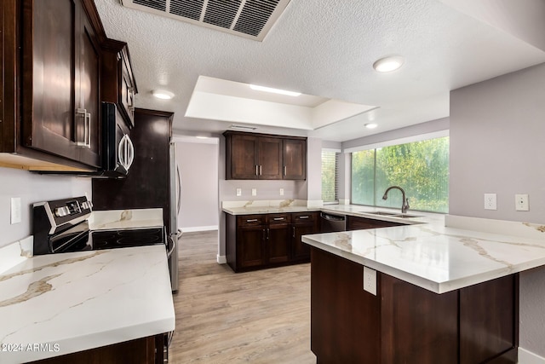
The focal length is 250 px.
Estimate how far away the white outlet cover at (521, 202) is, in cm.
182.8
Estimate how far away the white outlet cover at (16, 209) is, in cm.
123.4
